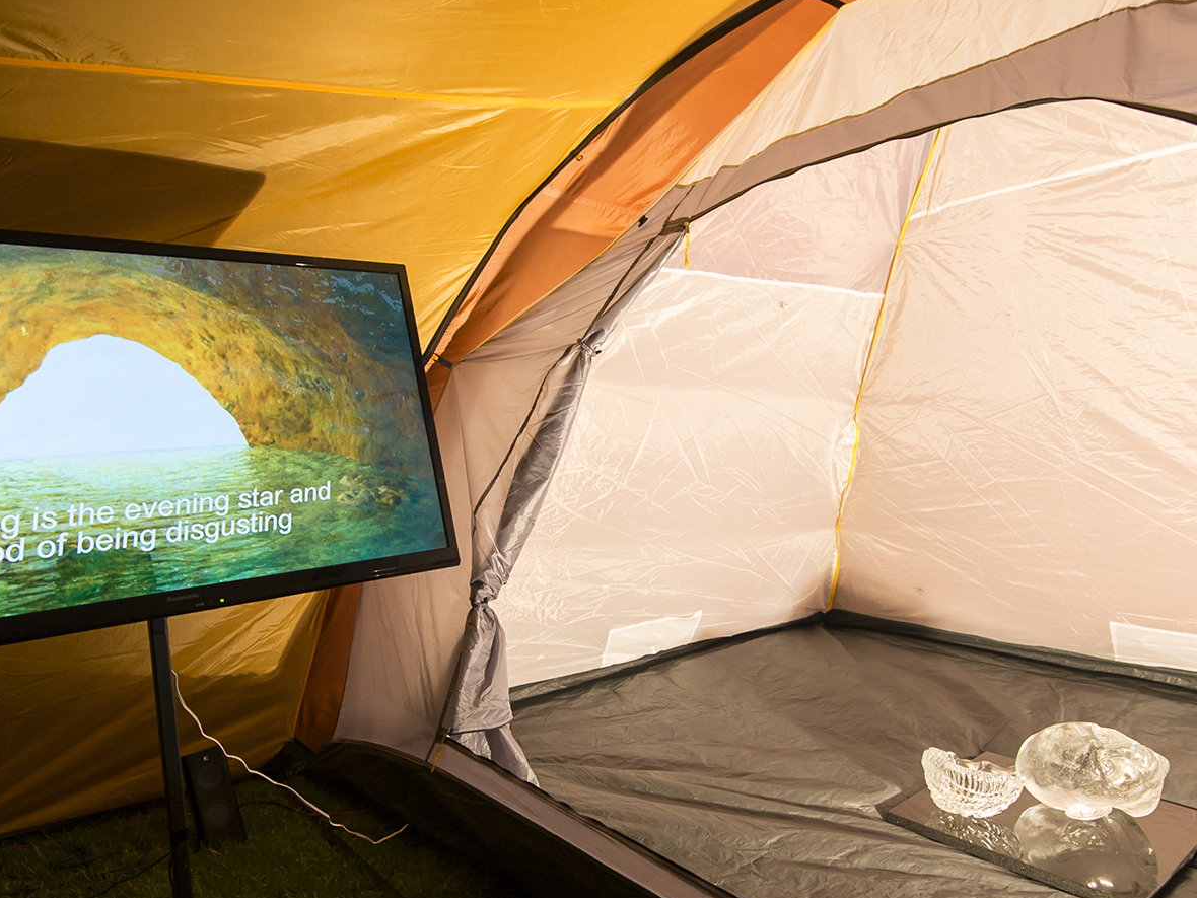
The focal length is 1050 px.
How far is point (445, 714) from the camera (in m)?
2.169
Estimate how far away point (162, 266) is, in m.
1.569
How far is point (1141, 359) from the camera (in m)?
2.542
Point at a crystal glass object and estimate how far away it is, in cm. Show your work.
Pixel: (1090, 769)
Edges: (1016, 757), (1163, 784)
Size in pixels = √((1163 - 1016)² + (784 - 757)²) = 149 px
Physical size ≈ 25.3 cm
Distance = focal length · physical size / size in pixels = 1050 · 25.3 / 149 = 178.3 cm
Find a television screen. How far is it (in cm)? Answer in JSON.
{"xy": [31, 430], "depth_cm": 143.1}
